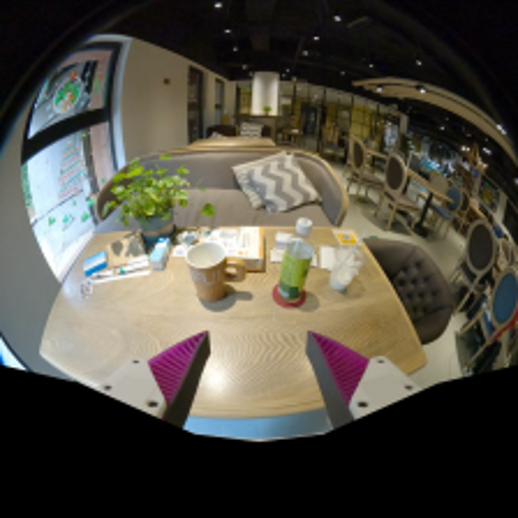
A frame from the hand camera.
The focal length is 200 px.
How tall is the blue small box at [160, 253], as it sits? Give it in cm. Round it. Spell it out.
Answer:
four centimetres
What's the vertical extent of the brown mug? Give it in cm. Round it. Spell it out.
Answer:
twelve centimetres
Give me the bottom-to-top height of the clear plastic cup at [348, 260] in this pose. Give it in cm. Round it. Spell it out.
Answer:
eleven centimetres
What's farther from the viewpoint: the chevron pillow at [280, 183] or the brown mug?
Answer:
the chevron pillow
